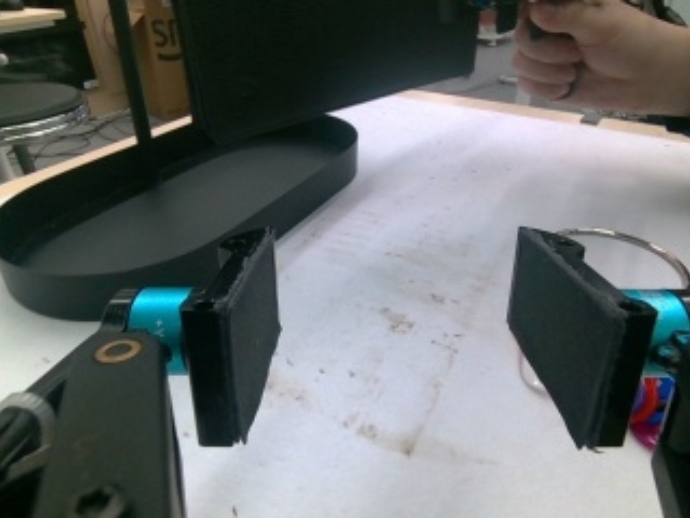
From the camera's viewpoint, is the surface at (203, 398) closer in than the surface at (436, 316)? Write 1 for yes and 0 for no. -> 1
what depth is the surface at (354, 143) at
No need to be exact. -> approximately 38 cm
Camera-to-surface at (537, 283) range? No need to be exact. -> approximately 10 cm
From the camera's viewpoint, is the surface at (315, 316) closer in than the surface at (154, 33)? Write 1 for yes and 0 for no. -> 1
